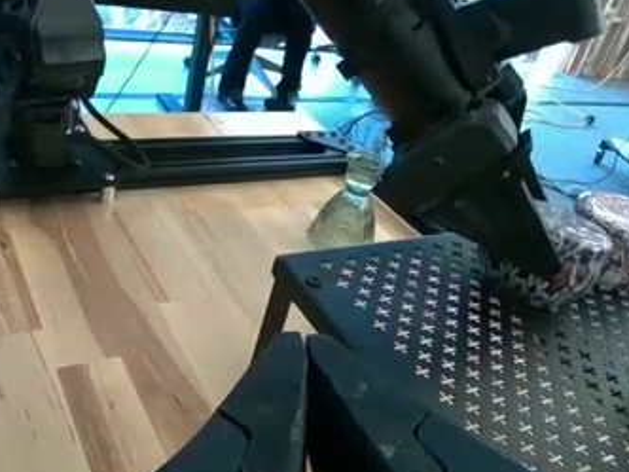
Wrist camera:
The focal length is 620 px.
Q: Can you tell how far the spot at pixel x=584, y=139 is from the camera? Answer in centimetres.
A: 410 centimetres
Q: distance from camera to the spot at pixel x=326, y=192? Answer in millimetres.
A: 703 millimetres
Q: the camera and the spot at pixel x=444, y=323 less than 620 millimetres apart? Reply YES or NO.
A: YES
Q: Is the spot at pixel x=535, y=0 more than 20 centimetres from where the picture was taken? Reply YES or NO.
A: YES
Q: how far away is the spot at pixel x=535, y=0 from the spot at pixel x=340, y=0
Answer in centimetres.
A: 9 centimetres
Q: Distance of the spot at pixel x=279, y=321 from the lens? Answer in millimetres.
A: 336 millimetres
